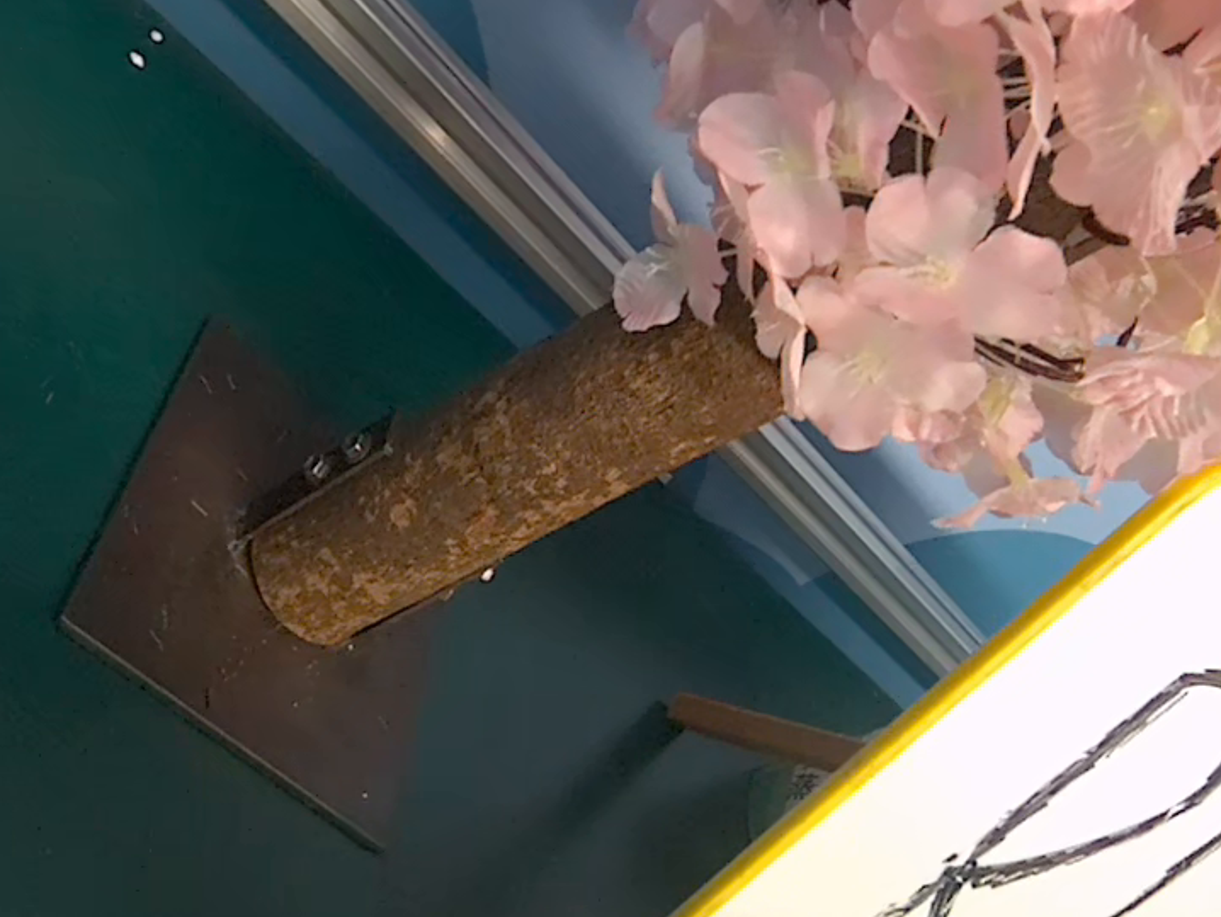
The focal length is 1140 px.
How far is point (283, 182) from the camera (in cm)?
49.5
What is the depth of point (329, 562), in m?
0.381
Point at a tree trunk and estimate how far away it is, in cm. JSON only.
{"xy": [602, 407], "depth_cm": 32.2}
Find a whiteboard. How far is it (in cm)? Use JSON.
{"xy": [1147, 846], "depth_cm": 38.8}
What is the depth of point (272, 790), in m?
0.383
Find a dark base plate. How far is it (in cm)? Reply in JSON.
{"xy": [308, 711], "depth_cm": 40.1}
